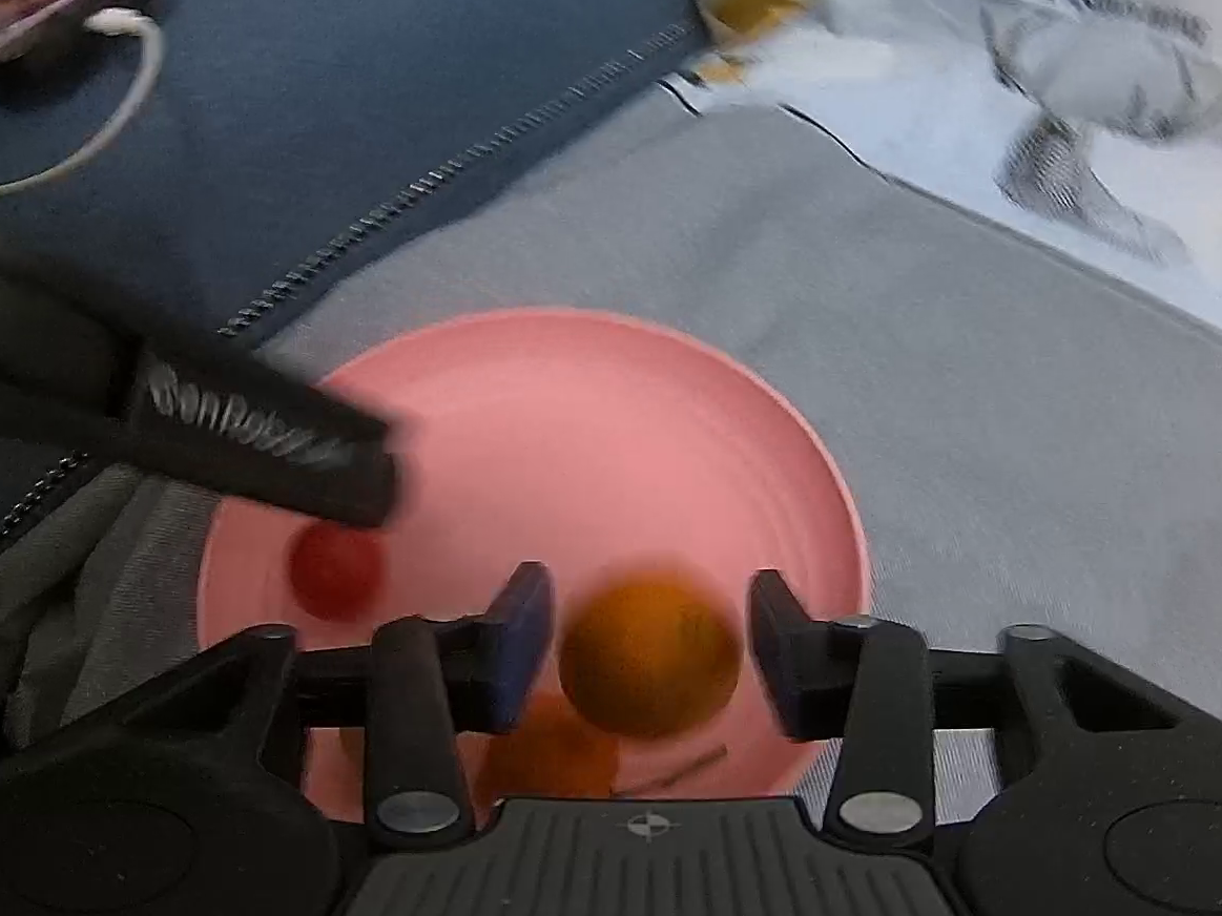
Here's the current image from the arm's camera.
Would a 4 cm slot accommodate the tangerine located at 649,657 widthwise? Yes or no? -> Yes
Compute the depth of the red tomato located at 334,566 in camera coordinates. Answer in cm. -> That's 21.1 cm.
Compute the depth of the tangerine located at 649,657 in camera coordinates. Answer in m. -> It's about 0.117 m away.
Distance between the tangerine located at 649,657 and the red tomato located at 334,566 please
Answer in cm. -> Just about 13.1 cm.
